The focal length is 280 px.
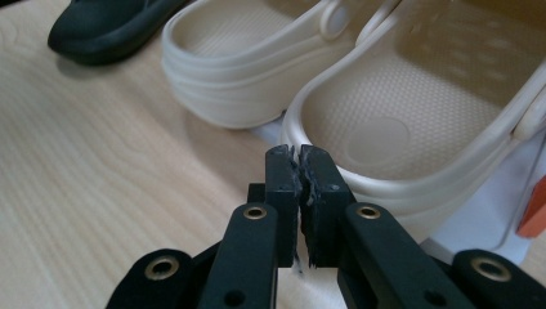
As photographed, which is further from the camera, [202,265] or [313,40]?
[313,40]

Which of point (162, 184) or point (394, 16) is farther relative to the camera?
point (162, 184)

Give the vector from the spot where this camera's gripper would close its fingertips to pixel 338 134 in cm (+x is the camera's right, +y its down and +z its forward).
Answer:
(2.7, -1.7, 4.0)

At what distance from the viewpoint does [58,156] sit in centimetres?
19.2

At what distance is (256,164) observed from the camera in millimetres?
183

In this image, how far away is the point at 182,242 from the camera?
0.153m

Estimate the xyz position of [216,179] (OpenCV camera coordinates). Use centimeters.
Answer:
(-3.5, 1.6, 17.7)

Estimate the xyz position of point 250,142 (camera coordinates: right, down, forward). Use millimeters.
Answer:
(-15, -8, 195)

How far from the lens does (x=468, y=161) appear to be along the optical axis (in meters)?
0.103

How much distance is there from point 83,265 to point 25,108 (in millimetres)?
156

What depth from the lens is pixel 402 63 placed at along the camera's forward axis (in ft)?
0.569

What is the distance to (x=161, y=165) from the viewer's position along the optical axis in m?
0.185

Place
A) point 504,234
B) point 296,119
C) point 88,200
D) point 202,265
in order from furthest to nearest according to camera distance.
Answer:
point 88,200 → point 504,234 → point 296,119 → point 202,265

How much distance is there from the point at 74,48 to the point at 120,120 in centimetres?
8.6

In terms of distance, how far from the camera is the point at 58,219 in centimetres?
16.4

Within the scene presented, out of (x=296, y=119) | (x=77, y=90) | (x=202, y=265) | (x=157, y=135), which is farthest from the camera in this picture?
(x=77, y=90)

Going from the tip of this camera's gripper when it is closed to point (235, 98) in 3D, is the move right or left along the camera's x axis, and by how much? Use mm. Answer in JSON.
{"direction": "left", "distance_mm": 30}

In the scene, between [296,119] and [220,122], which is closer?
[296,119]

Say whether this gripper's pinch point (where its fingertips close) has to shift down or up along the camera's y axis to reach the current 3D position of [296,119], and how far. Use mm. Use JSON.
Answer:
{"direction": "up", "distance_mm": 21}

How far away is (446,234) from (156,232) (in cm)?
15.4

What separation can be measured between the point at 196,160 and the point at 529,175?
7.84 inches

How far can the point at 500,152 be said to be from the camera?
0.119m

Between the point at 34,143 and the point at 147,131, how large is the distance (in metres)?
0.081

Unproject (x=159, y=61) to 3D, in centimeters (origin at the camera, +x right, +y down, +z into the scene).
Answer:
(-10.3, -8.5, 25.4)

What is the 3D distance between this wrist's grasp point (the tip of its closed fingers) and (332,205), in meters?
0.039

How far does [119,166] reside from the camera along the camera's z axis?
186 mm

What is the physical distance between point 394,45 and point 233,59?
9.6 centimetres
